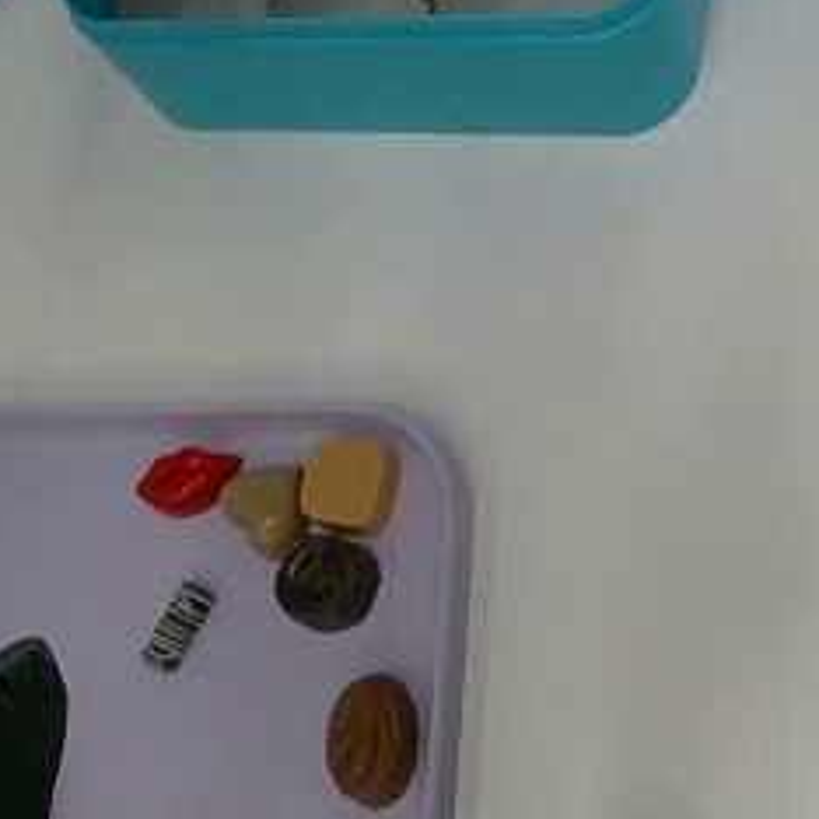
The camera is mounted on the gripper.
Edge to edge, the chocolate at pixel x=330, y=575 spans 3 cm.
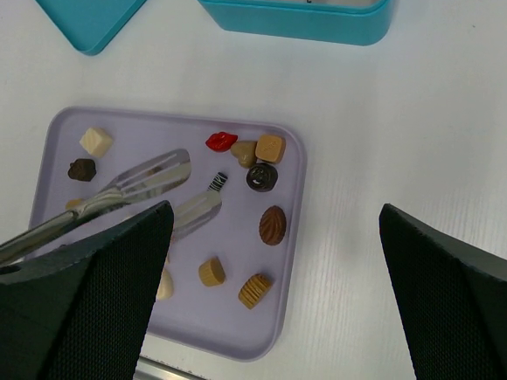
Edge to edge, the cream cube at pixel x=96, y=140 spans 3 cm.
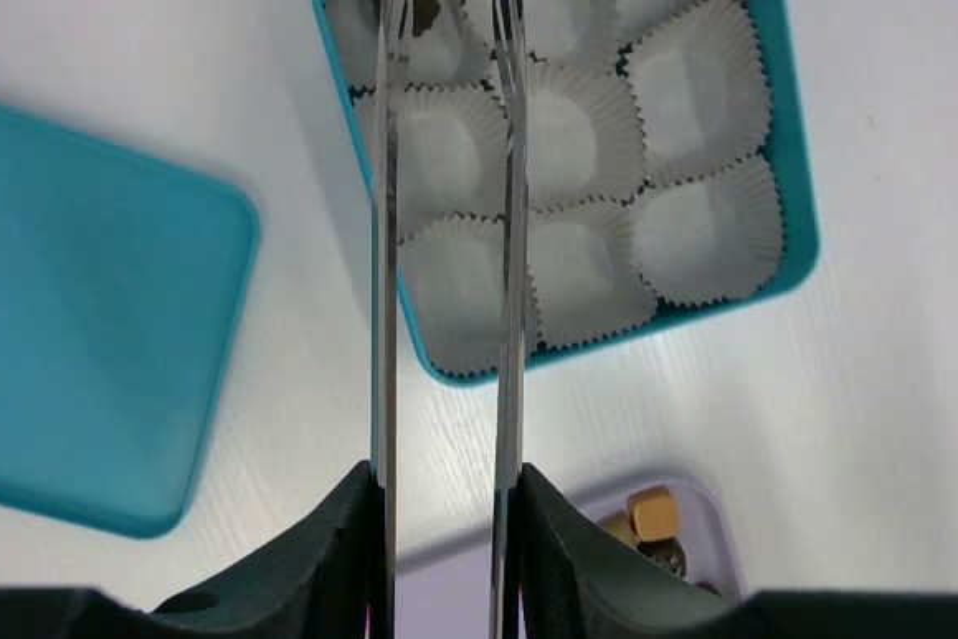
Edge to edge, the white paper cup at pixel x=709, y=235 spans 7 cm.
